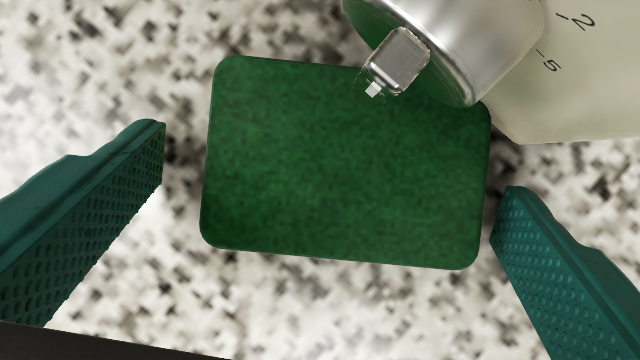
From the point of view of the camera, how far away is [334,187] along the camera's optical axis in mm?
187

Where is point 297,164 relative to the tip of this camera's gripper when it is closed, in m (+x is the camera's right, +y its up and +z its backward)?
(-0.012, 0.006, 0.022)

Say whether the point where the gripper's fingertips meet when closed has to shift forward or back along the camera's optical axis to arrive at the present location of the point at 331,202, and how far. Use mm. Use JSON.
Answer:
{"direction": "back", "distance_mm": 21}

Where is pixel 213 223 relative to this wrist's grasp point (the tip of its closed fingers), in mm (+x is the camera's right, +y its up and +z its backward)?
(-40, -13, 22)

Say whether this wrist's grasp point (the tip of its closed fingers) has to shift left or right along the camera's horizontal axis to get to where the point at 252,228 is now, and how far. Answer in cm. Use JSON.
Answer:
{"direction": "left", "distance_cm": 2.7}

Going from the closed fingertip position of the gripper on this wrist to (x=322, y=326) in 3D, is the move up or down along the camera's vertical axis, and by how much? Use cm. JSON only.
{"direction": "down", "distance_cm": 5.7}

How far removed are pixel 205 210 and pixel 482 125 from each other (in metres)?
0.097

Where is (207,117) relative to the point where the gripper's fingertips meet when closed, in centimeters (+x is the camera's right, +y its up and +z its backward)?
(-4.8, 2.5, -0.9)

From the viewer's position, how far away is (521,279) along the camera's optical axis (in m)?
0.177

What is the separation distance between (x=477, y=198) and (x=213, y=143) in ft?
0.295

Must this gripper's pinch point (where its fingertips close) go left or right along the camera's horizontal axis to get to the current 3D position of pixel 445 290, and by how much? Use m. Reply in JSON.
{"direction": "right", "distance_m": 0.045}

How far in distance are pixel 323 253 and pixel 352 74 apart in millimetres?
60

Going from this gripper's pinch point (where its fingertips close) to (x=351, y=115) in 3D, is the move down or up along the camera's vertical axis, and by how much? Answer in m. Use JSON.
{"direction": "up", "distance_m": 0.023}

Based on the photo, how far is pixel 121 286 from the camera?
8.64 inches

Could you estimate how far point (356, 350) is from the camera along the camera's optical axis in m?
0.223

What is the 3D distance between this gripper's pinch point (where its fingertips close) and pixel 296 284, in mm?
44

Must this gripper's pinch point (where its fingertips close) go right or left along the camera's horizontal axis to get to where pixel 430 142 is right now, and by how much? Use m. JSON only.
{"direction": "right", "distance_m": 0.032}

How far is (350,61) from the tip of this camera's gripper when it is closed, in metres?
0.049

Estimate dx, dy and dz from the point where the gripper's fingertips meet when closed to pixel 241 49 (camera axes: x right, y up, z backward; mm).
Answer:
(-35, 52, -8)

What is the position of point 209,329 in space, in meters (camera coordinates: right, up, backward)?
(-0.043, -0.059, -0.221)
